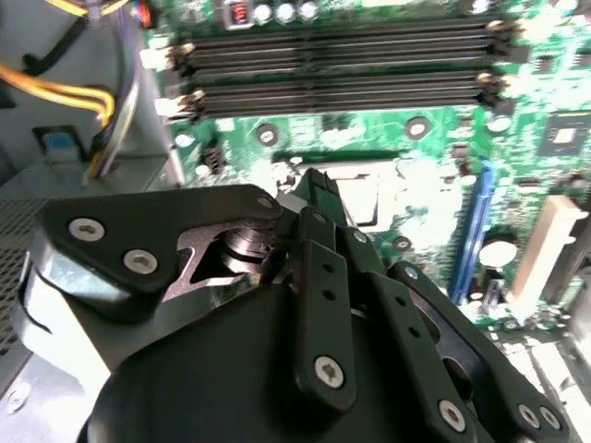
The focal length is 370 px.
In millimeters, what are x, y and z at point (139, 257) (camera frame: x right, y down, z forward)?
(-31, 8, 74)

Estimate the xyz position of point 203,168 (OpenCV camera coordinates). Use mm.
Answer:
(-47, -26, 187)

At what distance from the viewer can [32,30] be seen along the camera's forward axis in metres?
0.17

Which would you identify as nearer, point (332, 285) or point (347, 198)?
point (332, 285)

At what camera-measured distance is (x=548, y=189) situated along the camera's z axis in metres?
0.20

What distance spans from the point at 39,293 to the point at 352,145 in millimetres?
150

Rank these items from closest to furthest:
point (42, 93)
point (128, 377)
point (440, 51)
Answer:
point (128, 377)
point (42, 93)
point (440, 51)

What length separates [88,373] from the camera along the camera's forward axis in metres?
0.07

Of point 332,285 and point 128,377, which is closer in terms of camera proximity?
point 128,377

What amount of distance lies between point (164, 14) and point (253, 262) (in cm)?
11.8

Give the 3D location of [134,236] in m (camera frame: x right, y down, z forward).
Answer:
(-0.034, 0.004, 0.078)

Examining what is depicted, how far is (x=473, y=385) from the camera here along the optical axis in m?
0.09

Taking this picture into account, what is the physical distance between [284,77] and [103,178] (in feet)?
0.35

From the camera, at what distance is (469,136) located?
0.594ft

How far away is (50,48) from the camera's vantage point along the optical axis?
175mm

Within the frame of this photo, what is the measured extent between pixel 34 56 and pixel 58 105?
0.03 metres

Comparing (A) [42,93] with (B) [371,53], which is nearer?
(A) [42,93]

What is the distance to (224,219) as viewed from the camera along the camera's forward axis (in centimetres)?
9.9

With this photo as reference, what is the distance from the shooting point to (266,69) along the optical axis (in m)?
0.16

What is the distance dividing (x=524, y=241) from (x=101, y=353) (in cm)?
23.1

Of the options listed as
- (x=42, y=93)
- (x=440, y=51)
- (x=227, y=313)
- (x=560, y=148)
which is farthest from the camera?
(x=560, y=148)

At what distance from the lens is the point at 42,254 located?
68 millimetres

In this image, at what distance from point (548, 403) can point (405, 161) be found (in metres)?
0.13
